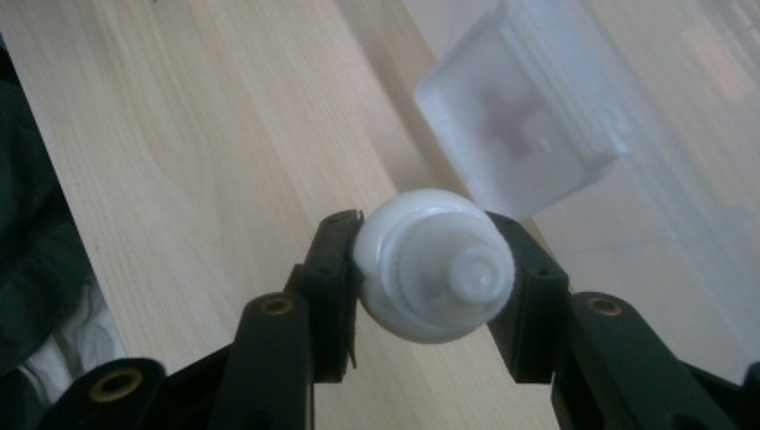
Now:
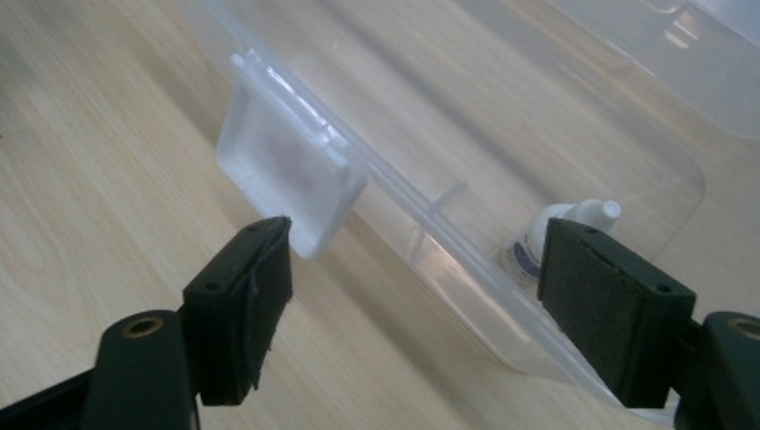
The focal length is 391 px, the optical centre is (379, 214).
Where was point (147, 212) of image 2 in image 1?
[294, 123]
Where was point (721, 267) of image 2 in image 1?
out of view
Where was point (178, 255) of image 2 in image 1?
[318, 177]
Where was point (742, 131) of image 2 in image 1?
out of view
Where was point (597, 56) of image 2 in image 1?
out of view
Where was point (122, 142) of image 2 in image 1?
[278, 39]
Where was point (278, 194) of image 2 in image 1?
[475, 151]
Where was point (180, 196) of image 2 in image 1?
[330, 115]
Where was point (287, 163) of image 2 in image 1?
[502, 122]
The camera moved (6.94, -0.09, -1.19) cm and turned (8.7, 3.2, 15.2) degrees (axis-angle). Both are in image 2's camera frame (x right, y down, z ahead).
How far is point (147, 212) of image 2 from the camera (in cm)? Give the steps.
Match in image 1: (294, 123)
Lens distortion: small
With the camera's turn undone = (294, 123) rotated by (-8.7, -3.2, -15.2) degrees = (260, 210)
Disparity in x = 260 - 147 = 113 px
Pixels from centre = 260 - 379 = -119 px
Depth = (focal length · move right - pixels from centre · move ahead) / disparity = (391 · 6.94 - (-119) · (-1.19)) / 113 = (2713.54 - 141.61) / 113 = 2571.93 / 113 = 22.8 cm
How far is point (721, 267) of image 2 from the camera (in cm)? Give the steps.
Match in image 1: out of view, so can't triangulate
Depth by eye ≈ 21.8 cm
